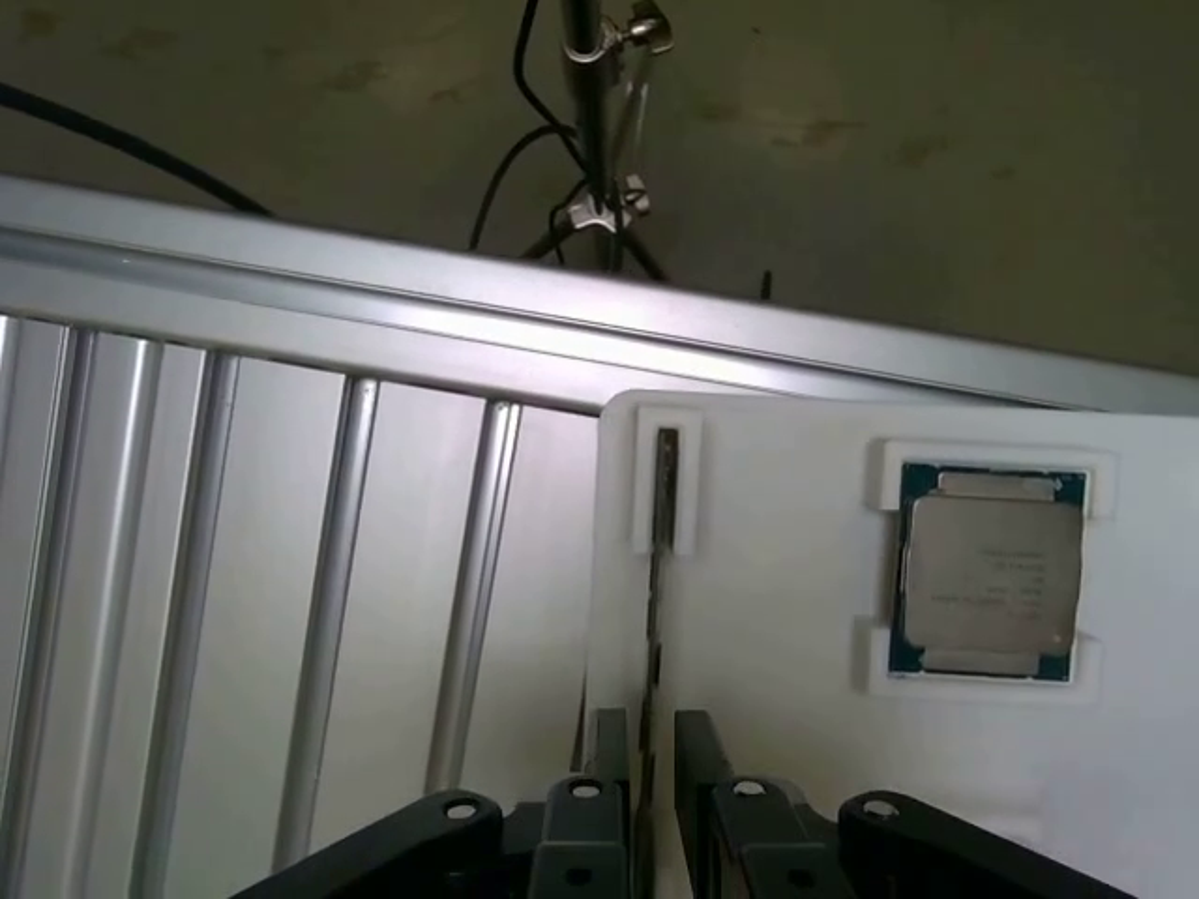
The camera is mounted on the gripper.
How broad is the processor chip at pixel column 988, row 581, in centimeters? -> 4.4 centimeters
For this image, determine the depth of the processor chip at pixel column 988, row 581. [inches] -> 7.1 inches
